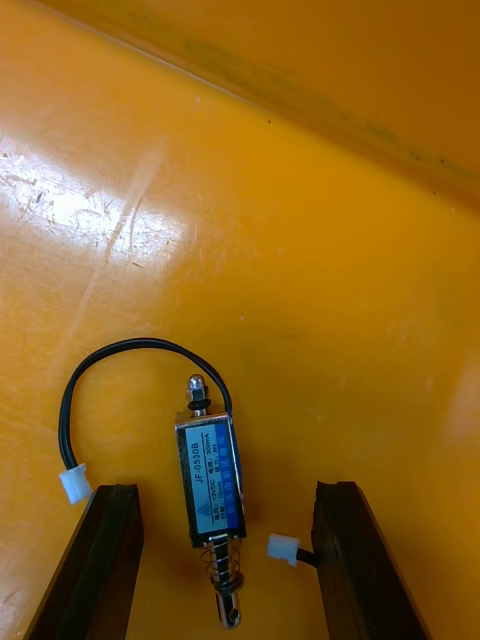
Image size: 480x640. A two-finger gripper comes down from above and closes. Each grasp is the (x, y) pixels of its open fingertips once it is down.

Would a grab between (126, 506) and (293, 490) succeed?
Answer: Yes

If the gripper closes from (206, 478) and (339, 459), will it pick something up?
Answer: No

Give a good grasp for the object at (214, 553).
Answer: [[140, 489], [278, 472]]

